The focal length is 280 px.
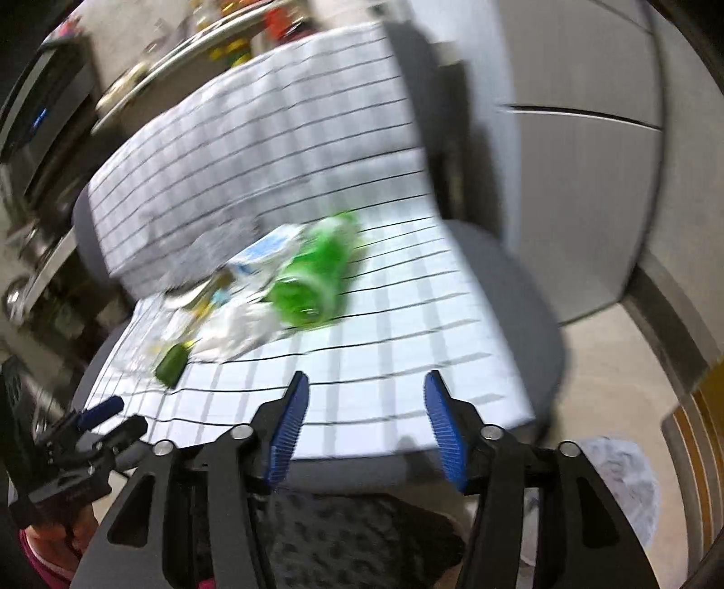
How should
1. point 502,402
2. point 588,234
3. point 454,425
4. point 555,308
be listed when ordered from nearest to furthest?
point 454,425 → point 502,402 → point 588,234 → point 555,308

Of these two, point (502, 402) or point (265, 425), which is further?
point (502, 402)

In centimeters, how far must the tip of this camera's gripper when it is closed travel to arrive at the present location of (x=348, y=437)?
9.1

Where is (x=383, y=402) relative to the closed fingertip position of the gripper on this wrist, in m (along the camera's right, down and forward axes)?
(0.013, 0.034, 0.082)

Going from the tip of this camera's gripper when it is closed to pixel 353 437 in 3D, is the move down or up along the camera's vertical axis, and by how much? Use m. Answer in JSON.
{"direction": "down", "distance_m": 0.058}

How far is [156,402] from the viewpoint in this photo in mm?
263

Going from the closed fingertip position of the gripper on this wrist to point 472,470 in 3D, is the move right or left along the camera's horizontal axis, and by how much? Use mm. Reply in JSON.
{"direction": "right", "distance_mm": 29}

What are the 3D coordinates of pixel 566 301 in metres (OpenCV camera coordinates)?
(0.540, -0.027, 0.613)

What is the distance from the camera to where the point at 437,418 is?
98 millimetres

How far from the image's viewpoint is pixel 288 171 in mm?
380

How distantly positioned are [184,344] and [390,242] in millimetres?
317

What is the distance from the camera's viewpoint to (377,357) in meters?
0.24

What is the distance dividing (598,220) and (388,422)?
2.038ft

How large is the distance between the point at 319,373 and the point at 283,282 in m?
0.10

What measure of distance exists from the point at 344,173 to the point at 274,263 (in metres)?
0.17

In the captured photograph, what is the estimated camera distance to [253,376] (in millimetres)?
262

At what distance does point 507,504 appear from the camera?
0.158ft

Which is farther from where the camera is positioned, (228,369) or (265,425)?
(228,369)

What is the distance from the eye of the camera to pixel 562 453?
6.2cm

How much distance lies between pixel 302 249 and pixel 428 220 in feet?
0.66

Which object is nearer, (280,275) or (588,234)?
(280,275)

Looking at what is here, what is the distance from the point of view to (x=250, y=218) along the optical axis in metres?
0.42

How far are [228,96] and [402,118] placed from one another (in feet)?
0.91

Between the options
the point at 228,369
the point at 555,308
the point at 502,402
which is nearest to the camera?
the point at 502,402

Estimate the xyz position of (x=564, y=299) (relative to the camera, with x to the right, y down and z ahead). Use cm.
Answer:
(52.5, -3.2, 60.6)

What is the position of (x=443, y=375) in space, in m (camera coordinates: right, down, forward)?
(0.062, 0.051, 0.212)

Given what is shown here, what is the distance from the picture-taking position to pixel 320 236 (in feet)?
1.08
